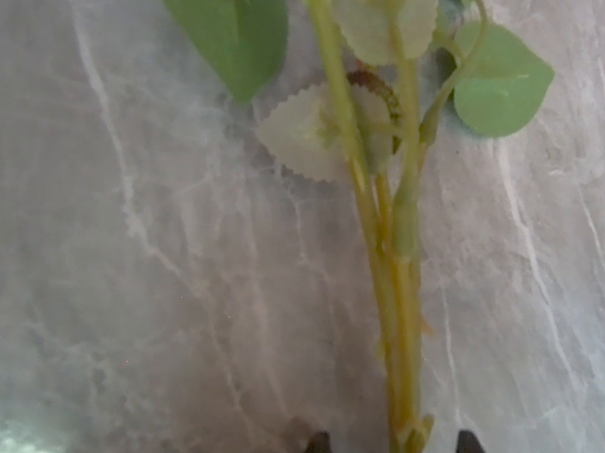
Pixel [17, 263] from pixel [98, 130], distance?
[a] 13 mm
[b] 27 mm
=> [b] 27 mm
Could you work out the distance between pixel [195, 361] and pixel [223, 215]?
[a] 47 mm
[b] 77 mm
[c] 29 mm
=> [c] 29 mm
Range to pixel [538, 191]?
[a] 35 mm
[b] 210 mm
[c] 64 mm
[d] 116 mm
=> [d] 116 mm
